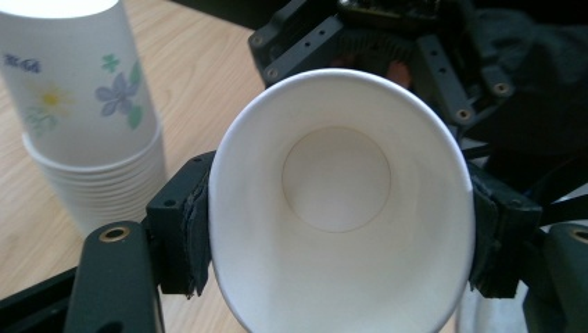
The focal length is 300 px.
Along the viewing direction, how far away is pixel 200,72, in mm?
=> In this image, the depth of pixel 200,72 is roughly 402 mm.
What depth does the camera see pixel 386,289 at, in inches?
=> Seen from the camera, pixel 386,289 lies at a depth of 3.6 in.
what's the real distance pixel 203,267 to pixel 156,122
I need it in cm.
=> A straight line from pixel 203,267 to pixel 156,122 would be 13.4 cm long.
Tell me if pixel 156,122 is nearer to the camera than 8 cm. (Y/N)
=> N.
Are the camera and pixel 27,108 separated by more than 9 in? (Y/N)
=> N.
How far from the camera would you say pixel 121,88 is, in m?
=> The estimated depth of pixel 121,88 from the camera is 0.149 m.
